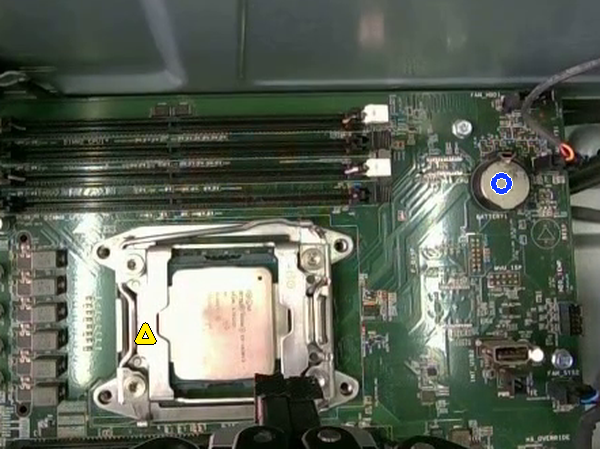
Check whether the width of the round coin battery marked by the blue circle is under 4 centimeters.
yes

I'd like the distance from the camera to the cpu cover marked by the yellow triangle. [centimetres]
I'd estimate 20 centimeters.

